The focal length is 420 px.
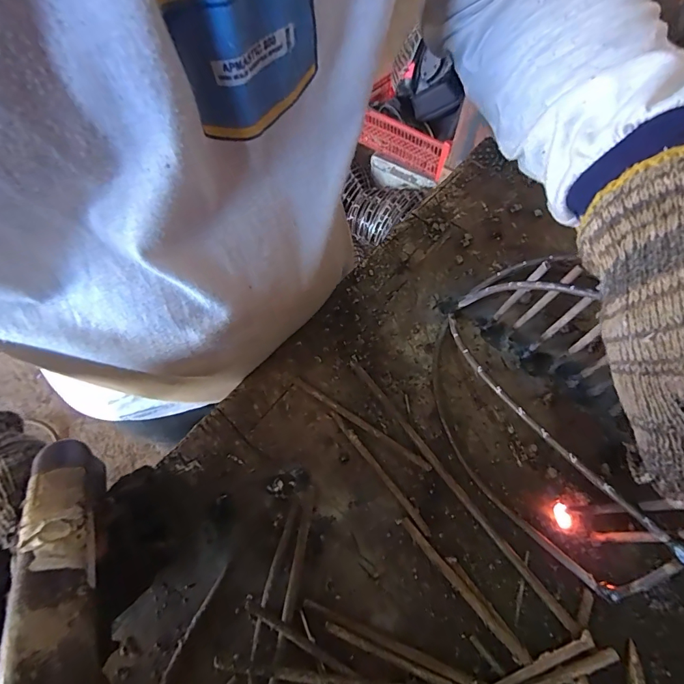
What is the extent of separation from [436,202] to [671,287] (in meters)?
0.271

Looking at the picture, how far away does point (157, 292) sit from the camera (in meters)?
0.242

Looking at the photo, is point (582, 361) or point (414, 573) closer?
point (414, 573)

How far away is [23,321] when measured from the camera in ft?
0.796

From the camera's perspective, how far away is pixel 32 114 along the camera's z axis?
158mm

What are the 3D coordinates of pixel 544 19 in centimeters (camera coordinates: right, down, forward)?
(10.7, -17.1, 21.4)

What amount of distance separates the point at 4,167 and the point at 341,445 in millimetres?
238

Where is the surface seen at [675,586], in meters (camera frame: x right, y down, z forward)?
(0.212, 0.155, 0.264)

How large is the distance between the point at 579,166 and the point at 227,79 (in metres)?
0.168

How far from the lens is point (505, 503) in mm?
287

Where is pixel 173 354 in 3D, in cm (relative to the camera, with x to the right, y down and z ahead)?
(-10.4, 0.7, 26.4)

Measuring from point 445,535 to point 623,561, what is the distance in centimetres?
11.9

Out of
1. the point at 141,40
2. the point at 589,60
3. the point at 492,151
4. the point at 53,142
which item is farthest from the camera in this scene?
the point at 492,151

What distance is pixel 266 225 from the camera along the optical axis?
254mm

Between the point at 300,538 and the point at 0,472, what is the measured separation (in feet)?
0.533

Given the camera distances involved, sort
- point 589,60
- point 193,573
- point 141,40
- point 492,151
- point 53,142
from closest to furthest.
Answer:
point 141,40 < point 53,142 < point 589,60 < point 193,573 < point 492,151

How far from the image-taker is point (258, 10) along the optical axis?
16.6 cm

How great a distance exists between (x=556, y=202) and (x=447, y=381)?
0.513 ft

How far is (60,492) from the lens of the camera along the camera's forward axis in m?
0.181

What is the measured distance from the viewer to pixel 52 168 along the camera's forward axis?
0.175 meters

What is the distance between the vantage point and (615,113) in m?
0.183

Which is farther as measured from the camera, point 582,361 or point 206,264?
point 582,361
